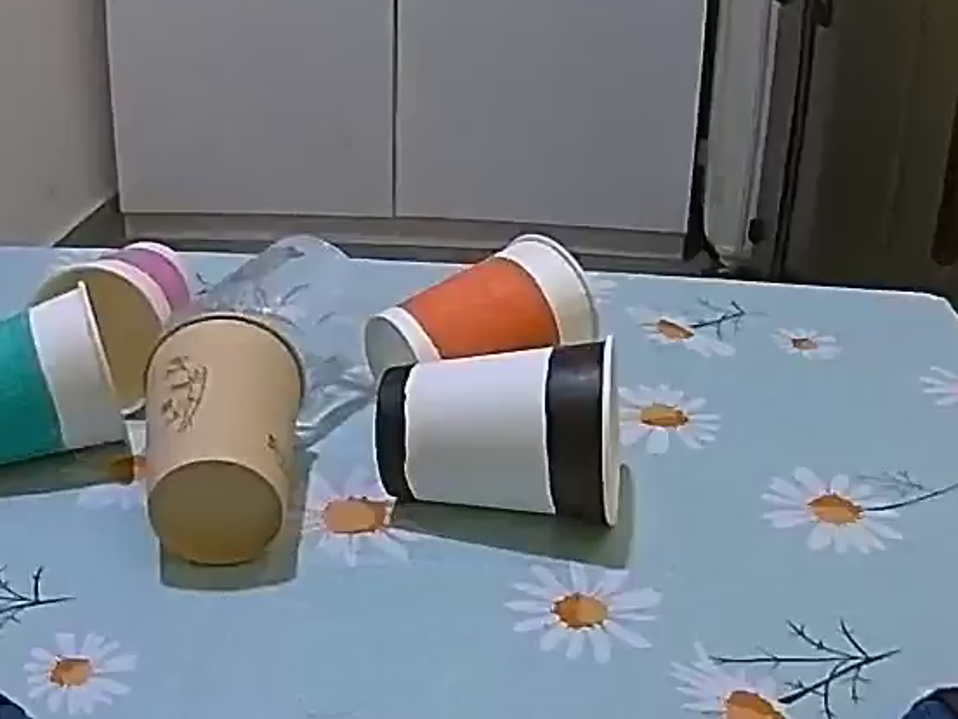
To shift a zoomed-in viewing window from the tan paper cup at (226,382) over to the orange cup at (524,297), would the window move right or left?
right
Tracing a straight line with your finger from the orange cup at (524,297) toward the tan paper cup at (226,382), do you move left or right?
left
